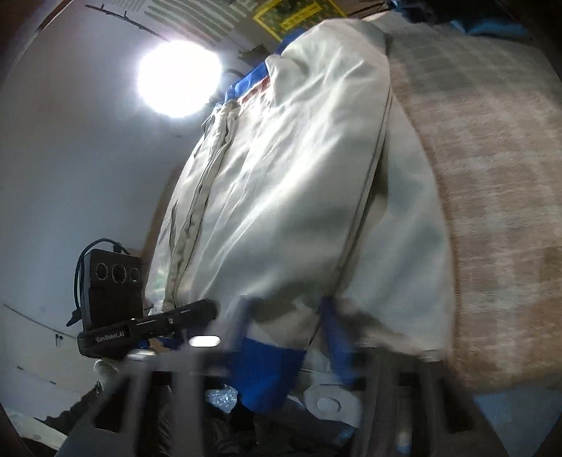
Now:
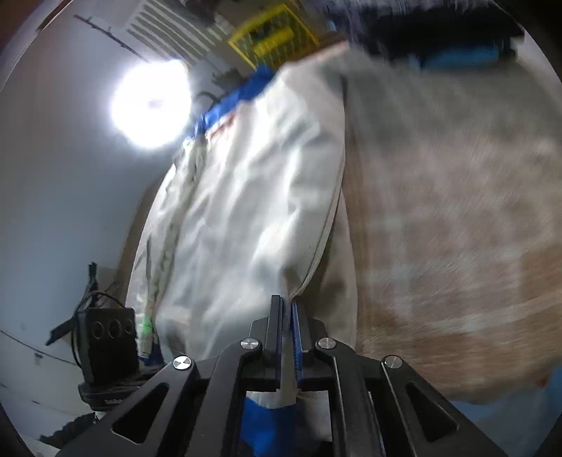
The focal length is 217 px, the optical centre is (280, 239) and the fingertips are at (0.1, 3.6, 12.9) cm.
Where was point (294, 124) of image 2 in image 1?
[336, 60]
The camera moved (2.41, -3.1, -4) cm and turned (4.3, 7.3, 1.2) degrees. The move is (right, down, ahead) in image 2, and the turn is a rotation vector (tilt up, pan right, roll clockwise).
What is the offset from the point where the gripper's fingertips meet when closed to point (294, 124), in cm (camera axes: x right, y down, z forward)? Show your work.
Same point in image 1: (336, 60)
Lens distortion: too large to triangulate
Estimated depth ≈ 20.2 cm
Right of the camera ≈ 1.4 cm
Down from the camera ≈ -11.9 cm
From the fingertips = (right, down, depth) − fingertips = (1.4, -11.9, 20.2) − (0.1, 3.6, 12.9) = (1.3, -15.5, 7.3) cm
Would the fingertips close on that exact spot? no
